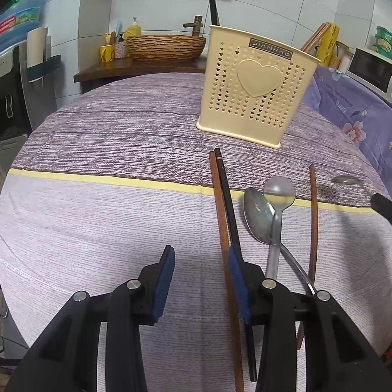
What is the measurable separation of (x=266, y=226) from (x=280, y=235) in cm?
1.7

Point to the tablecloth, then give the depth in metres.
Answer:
(110,217), 0.150 metres

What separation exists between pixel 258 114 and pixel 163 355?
0.280 meters

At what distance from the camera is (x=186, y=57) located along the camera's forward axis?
0.657m

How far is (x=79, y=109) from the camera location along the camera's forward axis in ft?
0.928

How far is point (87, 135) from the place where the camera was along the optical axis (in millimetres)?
228

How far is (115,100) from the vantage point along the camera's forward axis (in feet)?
1.019

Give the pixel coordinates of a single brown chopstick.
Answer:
(314, 217)

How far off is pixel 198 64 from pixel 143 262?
84.2cm

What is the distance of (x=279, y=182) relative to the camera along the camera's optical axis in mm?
201

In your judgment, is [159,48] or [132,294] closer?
[132,294]

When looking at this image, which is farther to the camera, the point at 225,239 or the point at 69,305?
the point at 225,239

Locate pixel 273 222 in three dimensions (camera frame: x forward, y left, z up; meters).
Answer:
(0.153, -0.069, -0.023)

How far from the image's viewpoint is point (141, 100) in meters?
0.318

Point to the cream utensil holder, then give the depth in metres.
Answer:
[257, 90], 0.197 metres

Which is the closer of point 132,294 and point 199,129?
point 132,294

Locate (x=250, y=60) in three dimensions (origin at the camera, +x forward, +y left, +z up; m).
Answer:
(0.168, -0.062, 0.161)

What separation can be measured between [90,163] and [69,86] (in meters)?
0.835

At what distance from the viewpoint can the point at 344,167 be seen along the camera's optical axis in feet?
0.879

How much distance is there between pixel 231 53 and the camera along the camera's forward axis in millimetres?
168
